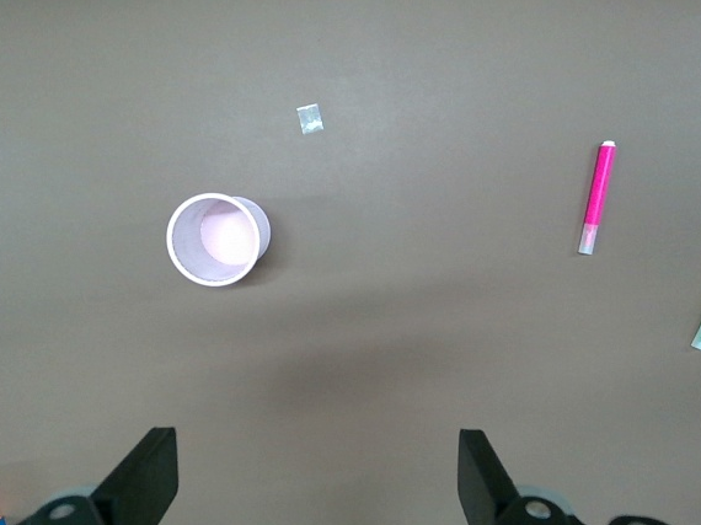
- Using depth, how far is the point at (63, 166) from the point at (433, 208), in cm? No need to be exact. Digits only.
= 42
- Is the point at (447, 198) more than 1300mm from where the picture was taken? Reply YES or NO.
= NO.
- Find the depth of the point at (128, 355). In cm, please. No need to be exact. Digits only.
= 56
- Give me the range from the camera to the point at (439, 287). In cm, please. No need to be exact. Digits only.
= 56
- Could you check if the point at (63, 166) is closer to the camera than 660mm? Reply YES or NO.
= YES.
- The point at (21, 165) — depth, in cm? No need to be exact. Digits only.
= 52
